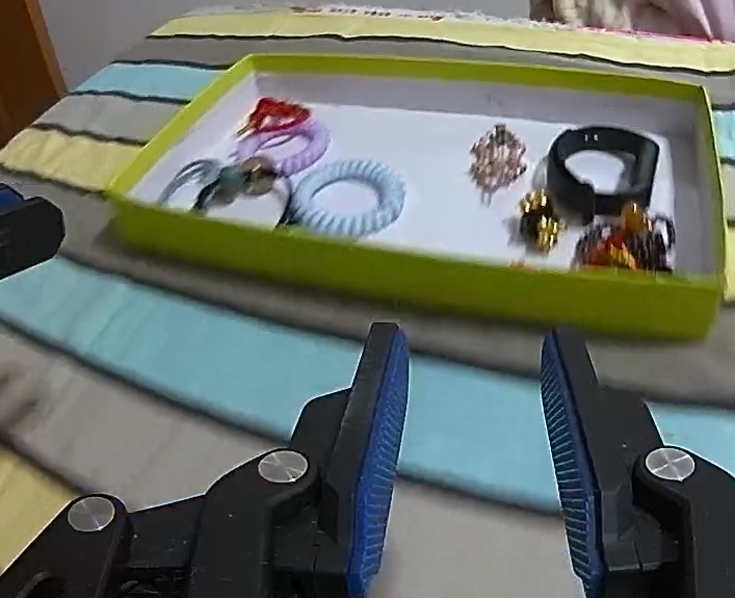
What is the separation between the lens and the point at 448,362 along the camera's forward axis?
239mm

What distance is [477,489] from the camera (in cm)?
20.3

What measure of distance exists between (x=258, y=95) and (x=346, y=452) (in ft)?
1.143

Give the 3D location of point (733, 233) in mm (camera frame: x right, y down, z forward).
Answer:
(163, -25, 253)

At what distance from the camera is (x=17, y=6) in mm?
888

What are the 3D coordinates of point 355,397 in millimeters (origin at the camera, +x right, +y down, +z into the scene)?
(-2, 16, 102)

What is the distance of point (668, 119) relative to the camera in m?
0.306

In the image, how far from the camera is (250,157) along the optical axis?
1.069 feet

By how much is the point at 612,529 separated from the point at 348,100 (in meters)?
0.340

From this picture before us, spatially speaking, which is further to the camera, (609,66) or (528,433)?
(609,66)

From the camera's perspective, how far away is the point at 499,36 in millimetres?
415

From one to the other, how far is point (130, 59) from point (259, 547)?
512 millimetres

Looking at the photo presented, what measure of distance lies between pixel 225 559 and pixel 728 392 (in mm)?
197

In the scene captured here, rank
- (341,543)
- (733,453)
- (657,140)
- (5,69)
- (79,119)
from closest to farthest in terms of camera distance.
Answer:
1. (341,543)
2. (733,453)
3. (657,140)
4. (79,119)
5. (5,69)

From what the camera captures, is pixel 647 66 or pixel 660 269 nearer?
pixel 660 269

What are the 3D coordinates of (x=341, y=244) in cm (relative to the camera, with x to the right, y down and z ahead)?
(-1.0, -2.1, 24.7)

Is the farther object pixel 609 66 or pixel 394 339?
pixel 609 66

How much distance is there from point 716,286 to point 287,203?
197 millimetres

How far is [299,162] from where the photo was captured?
0.331 metres

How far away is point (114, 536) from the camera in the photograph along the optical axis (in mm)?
75

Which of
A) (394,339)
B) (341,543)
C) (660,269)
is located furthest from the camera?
(660,269)

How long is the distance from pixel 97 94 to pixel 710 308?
44.5 centimetres

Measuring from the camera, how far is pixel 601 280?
0.214 meters
